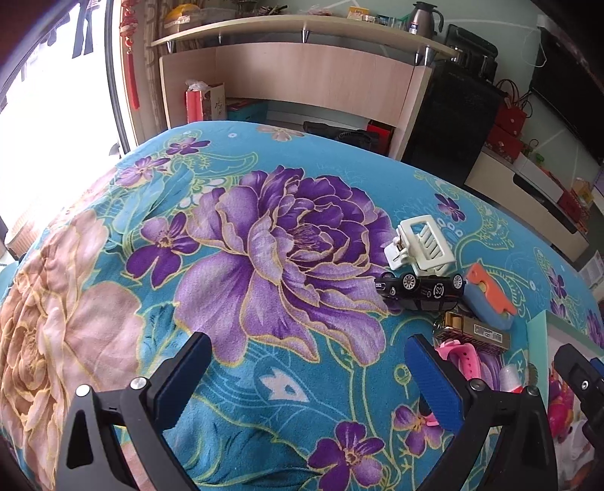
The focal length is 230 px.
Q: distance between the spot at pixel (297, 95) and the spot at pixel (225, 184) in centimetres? about 128.1 cm
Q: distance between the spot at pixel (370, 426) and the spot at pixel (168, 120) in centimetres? about 148.9 cm
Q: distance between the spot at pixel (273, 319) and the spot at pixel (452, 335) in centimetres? about 13.3 cm
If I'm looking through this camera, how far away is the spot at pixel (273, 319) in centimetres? about 14.8 cm
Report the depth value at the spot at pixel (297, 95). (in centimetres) about 110.7 cm
